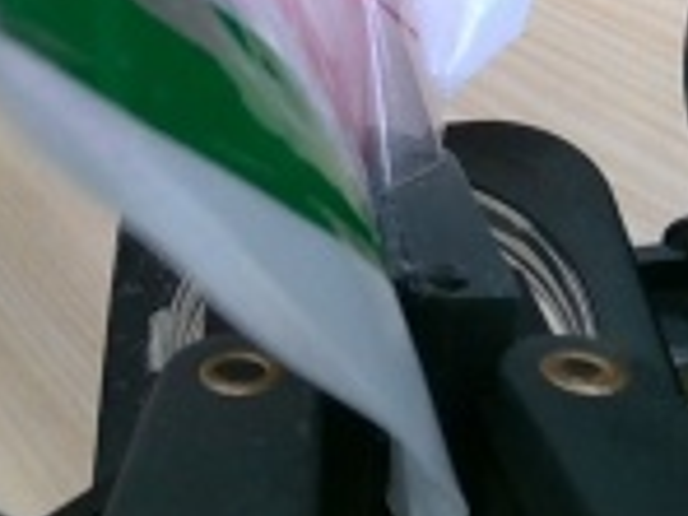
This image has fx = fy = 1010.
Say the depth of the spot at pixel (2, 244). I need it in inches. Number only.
10.0
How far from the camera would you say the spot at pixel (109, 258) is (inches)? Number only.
9.9
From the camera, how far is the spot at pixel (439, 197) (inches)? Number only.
3.8
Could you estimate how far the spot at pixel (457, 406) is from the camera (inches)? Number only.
3.3
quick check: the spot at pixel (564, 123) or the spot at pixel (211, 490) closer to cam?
spot at pixel (211, 490)
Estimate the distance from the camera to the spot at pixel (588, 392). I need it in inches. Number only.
2.9
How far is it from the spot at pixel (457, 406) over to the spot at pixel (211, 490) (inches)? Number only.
1.0
